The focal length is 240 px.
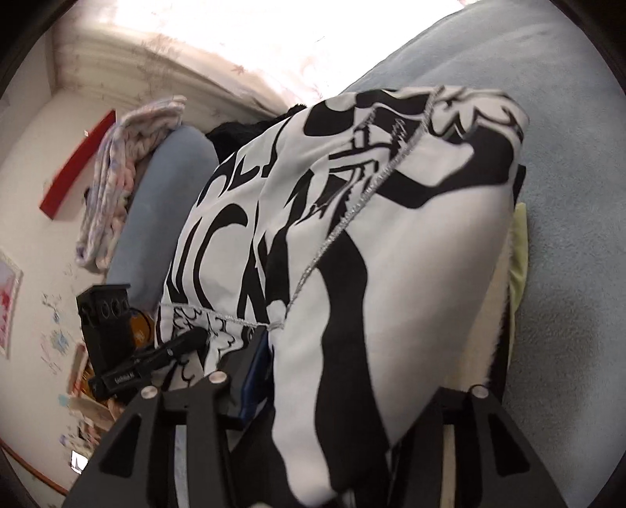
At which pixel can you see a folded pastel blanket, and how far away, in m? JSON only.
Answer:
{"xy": [117, 176], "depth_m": 0.452}

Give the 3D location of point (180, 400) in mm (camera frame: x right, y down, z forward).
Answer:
(-47, 48, 66)

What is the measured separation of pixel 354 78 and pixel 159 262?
907 millimetres

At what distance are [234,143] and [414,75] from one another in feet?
2.062

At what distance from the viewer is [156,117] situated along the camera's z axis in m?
0.449

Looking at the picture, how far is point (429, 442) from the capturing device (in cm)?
4.8

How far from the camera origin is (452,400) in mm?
68

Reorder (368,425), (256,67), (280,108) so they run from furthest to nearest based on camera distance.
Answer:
(280,108), (256,67), (368,425)

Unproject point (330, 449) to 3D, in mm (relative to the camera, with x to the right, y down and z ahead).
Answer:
(5, 49, 50)

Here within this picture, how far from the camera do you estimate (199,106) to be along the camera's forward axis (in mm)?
762

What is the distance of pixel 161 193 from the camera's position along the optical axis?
21.51 inches

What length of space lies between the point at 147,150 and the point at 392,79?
2.219ft

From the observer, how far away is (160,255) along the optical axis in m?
0.577

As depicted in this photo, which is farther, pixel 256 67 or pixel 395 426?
pixel 256 67

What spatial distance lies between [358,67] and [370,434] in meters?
0.957

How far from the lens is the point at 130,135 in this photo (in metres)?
0.440

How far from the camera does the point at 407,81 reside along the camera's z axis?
354 millimetres
